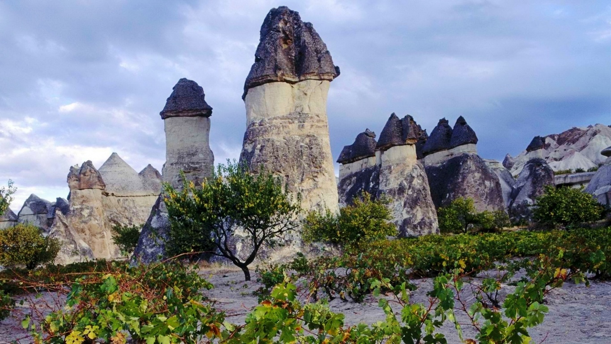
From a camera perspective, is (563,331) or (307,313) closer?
(307,313)

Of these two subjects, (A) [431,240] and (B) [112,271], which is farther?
(A) [431,240]

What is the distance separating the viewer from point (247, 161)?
16.8 m

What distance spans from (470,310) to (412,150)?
22091mm

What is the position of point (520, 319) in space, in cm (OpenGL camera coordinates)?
(132, -90, -332)

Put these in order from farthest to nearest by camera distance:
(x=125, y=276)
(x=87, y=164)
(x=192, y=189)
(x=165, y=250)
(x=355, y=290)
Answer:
(x=87, y=164) → (x=165, y=250) → (x=192, y=189) → (x=355, y=290) → (x=125, y=276)

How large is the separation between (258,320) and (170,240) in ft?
35.0

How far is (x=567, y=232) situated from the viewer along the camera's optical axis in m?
14.4

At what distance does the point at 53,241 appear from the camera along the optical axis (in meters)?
20.9

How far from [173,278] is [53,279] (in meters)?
1.81

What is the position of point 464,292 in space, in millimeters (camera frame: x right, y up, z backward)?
(2359, -1793, -8039)

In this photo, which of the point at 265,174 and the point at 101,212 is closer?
the point at 265,174

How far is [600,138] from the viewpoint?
5572cm

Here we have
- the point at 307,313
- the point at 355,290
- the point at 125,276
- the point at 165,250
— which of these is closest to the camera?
the point at 307,313

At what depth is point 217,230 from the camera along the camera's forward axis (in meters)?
12.4

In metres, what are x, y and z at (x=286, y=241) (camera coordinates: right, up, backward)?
(-0.56, -2.00, -15.65)

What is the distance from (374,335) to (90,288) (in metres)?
4.00

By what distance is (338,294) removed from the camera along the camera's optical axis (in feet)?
27.8

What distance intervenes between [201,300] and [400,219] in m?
17.6

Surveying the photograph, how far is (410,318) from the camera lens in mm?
3389

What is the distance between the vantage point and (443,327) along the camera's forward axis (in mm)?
5953

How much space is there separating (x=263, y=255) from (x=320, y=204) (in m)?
2.43

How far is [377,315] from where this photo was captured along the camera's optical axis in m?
6.80
